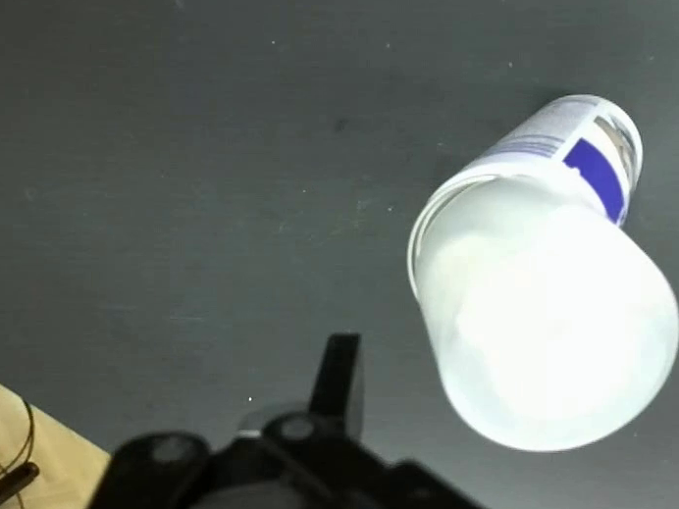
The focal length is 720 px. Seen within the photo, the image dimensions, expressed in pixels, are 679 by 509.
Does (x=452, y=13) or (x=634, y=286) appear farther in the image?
(x=452, y=13)

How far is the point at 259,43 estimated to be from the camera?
41.5 centimetres

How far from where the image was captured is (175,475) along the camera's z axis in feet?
0.338

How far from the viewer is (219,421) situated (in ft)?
1.756

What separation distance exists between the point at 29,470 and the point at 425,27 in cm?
198.4

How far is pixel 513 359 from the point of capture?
0.559 feet

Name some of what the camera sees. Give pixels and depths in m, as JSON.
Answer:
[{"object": "lid", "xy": [548, 319], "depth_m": 0.168}]

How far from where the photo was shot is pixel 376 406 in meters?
0.468

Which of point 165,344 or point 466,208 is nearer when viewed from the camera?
point 466,208

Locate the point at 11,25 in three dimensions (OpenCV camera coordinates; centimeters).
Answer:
(-20.5, -14.4, 49.0)

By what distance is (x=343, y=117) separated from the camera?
40.8 centimetres

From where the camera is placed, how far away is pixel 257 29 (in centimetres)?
41.3

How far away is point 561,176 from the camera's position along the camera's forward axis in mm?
208

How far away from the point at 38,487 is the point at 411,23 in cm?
204.1

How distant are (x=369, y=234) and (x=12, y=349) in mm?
341

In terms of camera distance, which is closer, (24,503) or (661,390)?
(661,390)

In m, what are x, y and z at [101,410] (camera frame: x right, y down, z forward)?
(-0.184, 0.123, 0.586)

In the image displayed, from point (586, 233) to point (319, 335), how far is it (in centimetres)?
30.8
